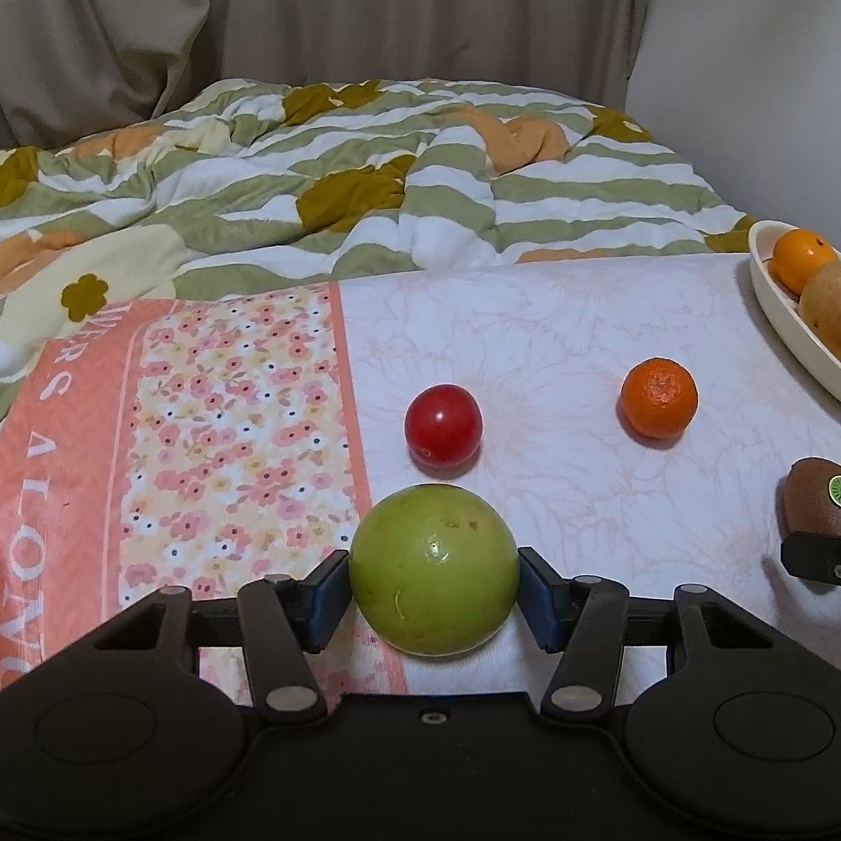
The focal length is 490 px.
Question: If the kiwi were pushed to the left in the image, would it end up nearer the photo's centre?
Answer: yes

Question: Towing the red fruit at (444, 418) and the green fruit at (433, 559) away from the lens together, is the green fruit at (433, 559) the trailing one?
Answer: yes

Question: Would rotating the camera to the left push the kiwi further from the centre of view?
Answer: yes

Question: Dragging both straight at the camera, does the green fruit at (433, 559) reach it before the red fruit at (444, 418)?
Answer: yes

